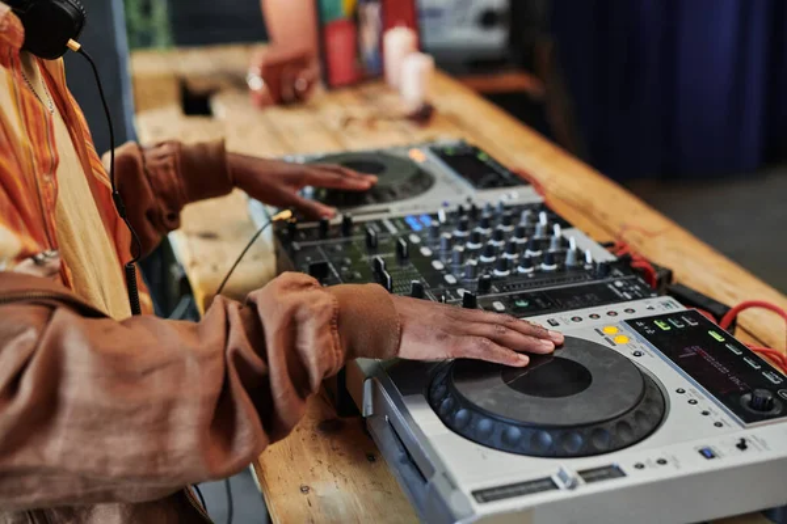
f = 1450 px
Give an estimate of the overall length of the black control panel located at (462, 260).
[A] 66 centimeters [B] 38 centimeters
[B]
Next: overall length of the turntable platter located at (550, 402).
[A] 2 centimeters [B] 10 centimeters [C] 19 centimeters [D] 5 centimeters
[C]
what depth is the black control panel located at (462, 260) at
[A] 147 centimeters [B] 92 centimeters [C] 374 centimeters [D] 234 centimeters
[A]
